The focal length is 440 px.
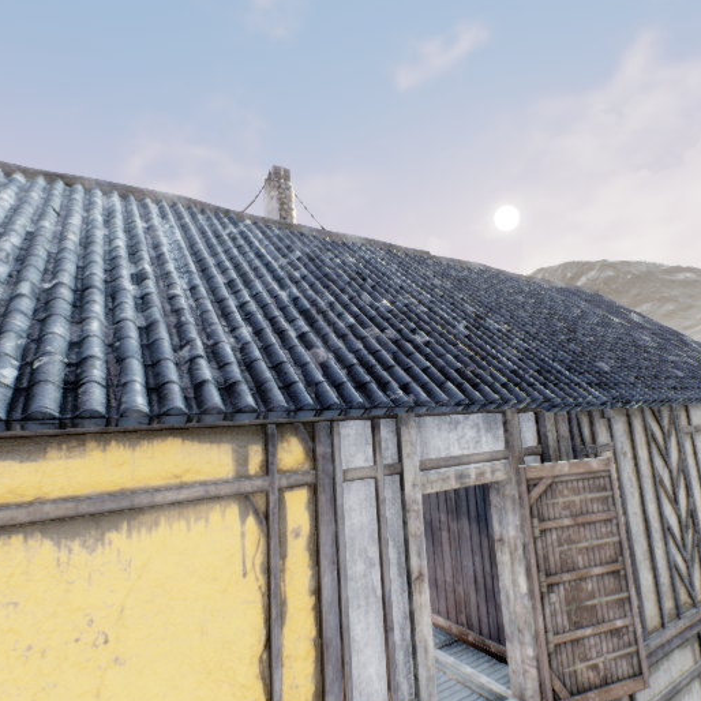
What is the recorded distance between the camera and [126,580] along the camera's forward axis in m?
2.59

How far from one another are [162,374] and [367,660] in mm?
2577

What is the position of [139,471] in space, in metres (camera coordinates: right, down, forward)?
(-1.28, 0.74, 2.72)

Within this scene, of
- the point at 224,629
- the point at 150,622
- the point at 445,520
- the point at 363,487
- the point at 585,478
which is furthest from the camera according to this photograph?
the point at 445,520

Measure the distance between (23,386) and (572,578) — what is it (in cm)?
474

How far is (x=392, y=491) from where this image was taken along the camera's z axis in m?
3.62

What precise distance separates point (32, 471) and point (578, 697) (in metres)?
4.88

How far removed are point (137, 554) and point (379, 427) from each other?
189cm

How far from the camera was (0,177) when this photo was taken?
4.86 metres

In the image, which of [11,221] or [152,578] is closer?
[152,578]

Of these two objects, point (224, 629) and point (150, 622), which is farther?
point (224, 629)

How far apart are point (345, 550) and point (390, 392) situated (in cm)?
125

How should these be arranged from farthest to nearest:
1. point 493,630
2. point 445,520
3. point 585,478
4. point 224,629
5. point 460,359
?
point 445,520 → point 493,630 → point 585,478 → point 460,359 → point 224,629

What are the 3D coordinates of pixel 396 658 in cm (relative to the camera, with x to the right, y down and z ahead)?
(36, 236, 338)

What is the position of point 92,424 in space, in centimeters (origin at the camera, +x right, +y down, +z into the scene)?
(-124, 36, 215)

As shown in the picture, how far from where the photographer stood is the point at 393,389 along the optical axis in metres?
3.13

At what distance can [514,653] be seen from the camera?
4227 millimetres

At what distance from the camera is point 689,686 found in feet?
17.6

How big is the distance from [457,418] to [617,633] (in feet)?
8.76

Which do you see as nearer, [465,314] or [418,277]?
[465,314]

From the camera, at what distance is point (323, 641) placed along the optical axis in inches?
121

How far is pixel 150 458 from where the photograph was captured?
2.76 metres

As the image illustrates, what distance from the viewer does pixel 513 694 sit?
4222mm
